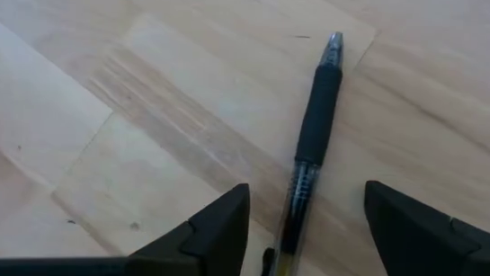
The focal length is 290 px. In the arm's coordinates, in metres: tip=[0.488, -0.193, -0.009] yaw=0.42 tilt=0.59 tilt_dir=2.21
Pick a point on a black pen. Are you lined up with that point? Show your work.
Black pen: at (308, 151)
Going straight down, the gripper lands at: (306, 191)
Error right in the picture ≈ 0.002 m
Error up in the picture ≈ 0.014 m
Picture right, in the arm's axes = (cos(yaw), sin(yaw)) = (cos(0.42), sin(0.42)) = (0.913, 0.408)
Picture up, in the arm's axes = (-sin(yaw), cos(yaw)) = (-0.408, 0.913)
Move = error right × picture right + error up × picture up = 0.002 × (0.913, 0.408) + 0.014 × (-0.408, 0.913) = (-0.004, 0.014) m
New position = tip + move = (0.488, -0.193) + (-0.004, 0.014) = (0.484, -0.179) m
Distance to move = √((-0.004)² + 0.014²) = 0.015 m
Lined up (within 0.02 m)? 0.015 < 0.02, so yes
